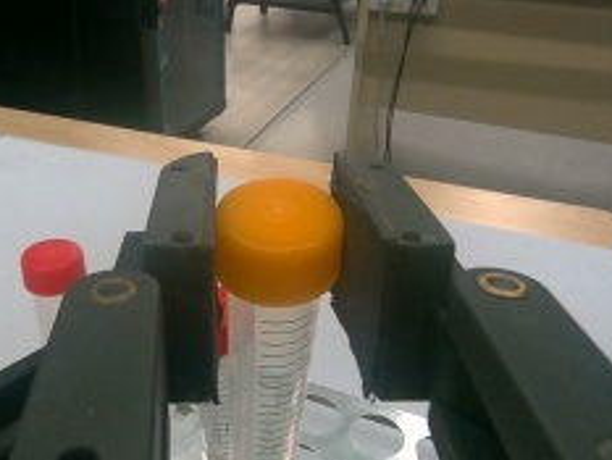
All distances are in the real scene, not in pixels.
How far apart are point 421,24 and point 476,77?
195 mm

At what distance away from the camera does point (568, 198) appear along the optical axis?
192.5cm

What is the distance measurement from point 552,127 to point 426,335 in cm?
157.5

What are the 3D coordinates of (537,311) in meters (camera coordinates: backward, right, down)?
(-0.073, 0.027, 0.010)

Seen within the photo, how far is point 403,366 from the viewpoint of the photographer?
0.085 metres

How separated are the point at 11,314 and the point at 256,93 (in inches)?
95.14

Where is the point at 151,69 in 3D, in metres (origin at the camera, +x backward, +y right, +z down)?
(-1.643, -0.462, -0.478)

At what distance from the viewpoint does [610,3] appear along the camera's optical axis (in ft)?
4.400

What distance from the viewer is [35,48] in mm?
1427

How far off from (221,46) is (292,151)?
0.483 meters

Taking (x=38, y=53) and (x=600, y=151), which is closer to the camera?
(x=38, y=53)

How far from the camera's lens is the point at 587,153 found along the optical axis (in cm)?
222.7

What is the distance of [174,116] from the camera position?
6.158 feet

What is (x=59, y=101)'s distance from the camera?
1499 millimetres

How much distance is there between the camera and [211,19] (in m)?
1.987

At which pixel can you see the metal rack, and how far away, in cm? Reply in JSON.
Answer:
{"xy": [361, 456], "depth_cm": 20.1}

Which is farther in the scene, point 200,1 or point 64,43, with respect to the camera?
point 200,1

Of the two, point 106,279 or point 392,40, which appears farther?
point 392,40
